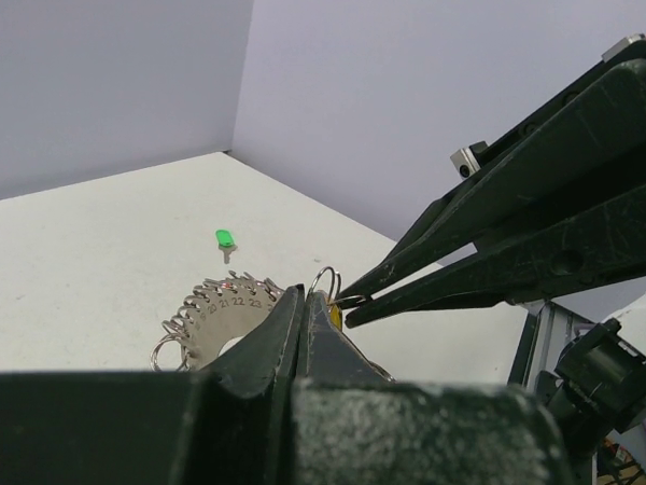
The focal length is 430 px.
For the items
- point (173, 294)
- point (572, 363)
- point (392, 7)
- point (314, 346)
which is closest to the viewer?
point (314, 346)

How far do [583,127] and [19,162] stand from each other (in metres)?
0.708

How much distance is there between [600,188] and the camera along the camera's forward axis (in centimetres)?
13.8

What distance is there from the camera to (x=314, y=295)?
0.136 meters

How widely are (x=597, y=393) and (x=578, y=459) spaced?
104 millimetres

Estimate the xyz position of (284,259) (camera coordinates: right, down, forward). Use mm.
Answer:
(-59, 26, 653)

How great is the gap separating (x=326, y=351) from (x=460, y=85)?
709 millimetres

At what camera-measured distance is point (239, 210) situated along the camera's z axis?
0.742 m

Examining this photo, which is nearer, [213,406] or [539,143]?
[213,406]

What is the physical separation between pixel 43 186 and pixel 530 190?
0.723 meters

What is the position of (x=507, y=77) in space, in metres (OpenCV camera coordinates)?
(0.287, -0.257, 0.661)

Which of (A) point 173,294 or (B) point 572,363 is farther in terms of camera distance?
(A) point 173,294

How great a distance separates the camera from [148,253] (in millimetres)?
577

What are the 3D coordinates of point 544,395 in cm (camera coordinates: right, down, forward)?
(27.5, 18.9, 52.0)

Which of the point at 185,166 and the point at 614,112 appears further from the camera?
the point at 185,166

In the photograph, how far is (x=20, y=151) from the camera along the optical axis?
23.58 inches

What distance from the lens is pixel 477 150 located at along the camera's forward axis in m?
0.202

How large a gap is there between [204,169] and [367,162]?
1.064 feet

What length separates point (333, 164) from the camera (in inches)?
34.20

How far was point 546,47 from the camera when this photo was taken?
62.4 centimetres

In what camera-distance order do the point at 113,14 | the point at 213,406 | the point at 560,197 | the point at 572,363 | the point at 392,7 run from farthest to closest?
the point at 392,7 → the point at 113,14 → the point at 572,363 → the point at 560,197 → the point at 213,406

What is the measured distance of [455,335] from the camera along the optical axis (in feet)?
1.964

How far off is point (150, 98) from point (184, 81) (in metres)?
0.081
